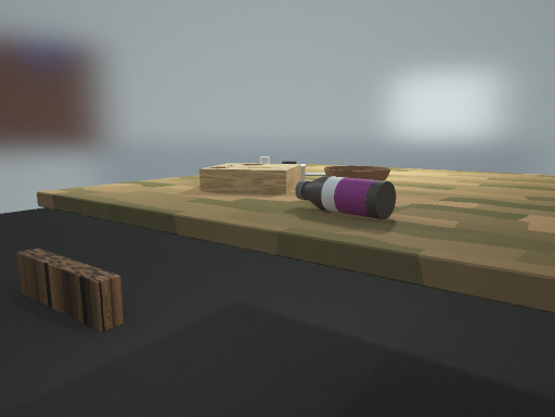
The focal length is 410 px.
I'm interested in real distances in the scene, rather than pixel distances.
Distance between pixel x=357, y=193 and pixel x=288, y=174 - 276 mm
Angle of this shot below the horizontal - 10 degrees
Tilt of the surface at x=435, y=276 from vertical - 0 degrees
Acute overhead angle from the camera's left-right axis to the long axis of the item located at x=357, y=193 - 46 degrees
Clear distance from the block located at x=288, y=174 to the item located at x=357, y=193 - 130 mm
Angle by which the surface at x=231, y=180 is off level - 90 degrees
